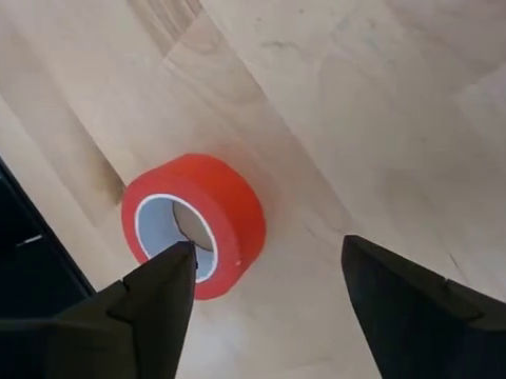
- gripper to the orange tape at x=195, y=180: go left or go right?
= left
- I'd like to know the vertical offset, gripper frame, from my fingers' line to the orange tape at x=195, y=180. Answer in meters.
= up: 0.013
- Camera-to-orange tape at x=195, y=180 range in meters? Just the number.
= 0.132
